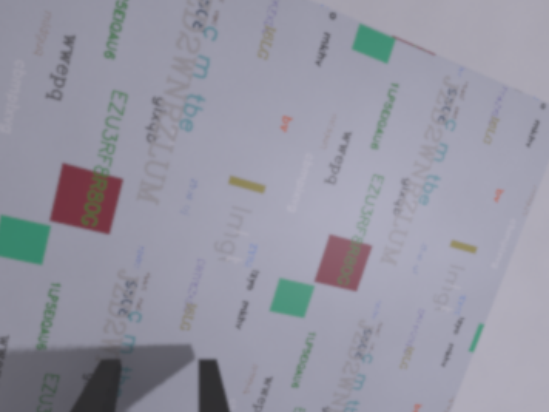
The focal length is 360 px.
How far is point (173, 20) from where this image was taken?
0.09 m

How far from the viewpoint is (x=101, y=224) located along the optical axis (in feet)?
0.27

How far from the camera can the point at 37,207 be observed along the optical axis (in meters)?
0.08

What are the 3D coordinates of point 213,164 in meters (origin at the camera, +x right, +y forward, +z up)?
(-0.017, 0.092, 0.011)

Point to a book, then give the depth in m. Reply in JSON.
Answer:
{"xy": [127, 187], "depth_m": 0.084}

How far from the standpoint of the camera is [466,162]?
0.406 ft

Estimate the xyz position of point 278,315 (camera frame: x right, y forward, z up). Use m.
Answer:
(0.000, 0.105, -0.032)

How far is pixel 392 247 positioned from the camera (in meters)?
0.12

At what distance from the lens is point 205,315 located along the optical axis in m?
0.10

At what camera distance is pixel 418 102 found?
0.375 ft

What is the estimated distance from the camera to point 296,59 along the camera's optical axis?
0.322 ft
